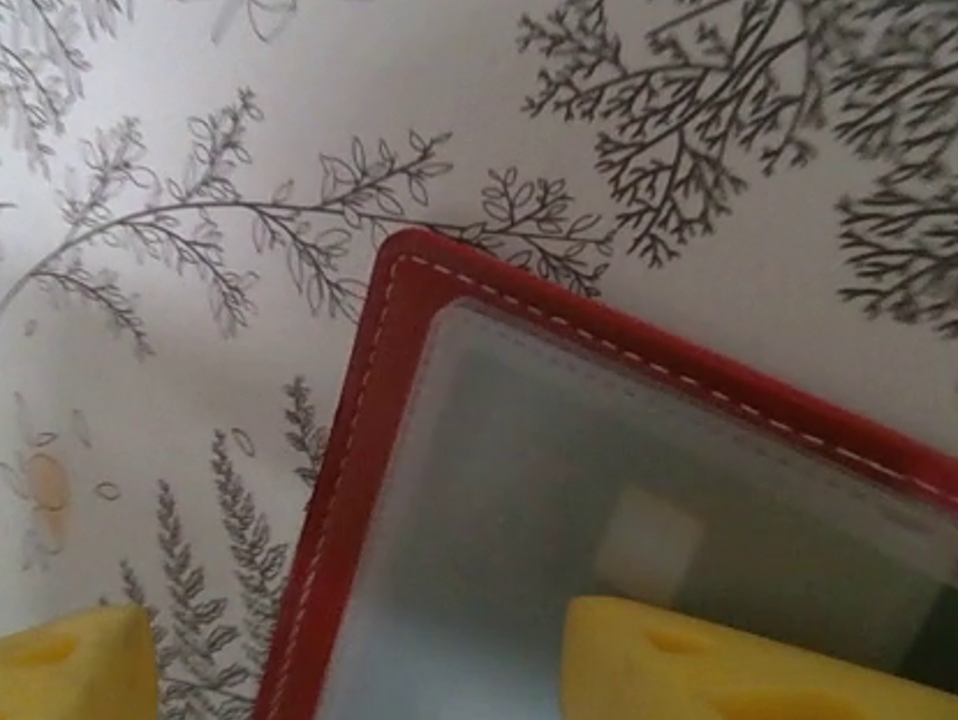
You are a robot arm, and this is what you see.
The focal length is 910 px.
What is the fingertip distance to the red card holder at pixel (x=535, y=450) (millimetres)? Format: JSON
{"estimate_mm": 28}
